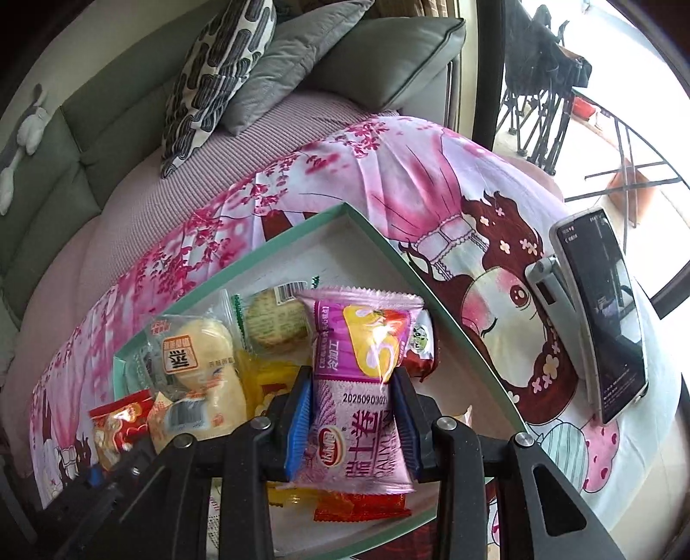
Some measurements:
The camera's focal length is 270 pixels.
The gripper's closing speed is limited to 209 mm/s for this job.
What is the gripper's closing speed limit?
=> The closing speed limit is 209 mm/s.
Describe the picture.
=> A black gripper holds a pink and purple snack packet over a green-edged tray of wrapped snacks on a pink patterned cloth, with a phone on a stand to the right and a sofa behind.
Distance of the pink cloth at (431, 172) from the lens? Answer in inches.
=> 9.9
which is deeper the green box at (379, 241) or point (468, 428)
=> green box at (379, 241)
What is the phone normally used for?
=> It is normally used for calls, messages and running apps.
nearer the camera? point (370, 85) or the purple packet at (357, 388)
=> purple packet at (357, 388)
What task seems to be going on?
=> Handling packaged snacks at a tray
